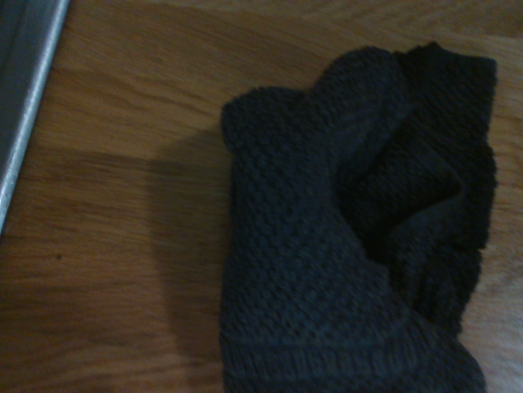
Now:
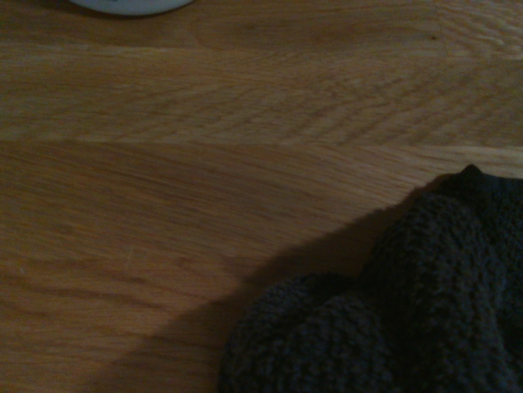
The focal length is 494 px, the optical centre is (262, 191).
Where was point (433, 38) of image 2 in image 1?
out of view
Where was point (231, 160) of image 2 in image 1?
[266, 25]
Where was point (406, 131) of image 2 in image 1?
[397, 16]
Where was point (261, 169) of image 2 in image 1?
[285, 33]
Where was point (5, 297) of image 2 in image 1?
[119, 94]
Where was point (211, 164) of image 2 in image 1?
[252, 27]
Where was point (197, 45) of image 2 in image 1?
out of view
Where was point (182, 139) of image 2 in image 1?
[236, 9]
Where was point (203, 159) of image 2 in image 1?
[247, 23]
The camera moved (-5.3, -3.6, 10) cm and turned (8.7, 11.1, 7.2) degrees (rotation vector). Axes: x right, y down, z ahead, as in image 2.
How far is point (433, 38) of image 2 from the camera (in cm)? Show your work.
Match in image 1: out of view, so can't triangulate
Depth by eye ≈ 24.3 cm
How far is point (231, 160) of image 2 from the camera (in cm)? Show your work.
Match in image 1: (266, 25)
Lens distortion: small
Without the rotation = (266, 25) rotated by (-8.7, -11.1, -7.2) degrees = (155, 109)
Disparity in x = 155 − 231 = -76 px
Pixels from centre = 155 − 262 = -107 px
Depth = (focal length × move right − pixels from centre × move ahead) / disparity = (494 × (-5.3) − (-107) × 10) / (-76) = (-2618.2 − (-1070)) / (-76) = -1548.2 / (-76) = 20.4 cm
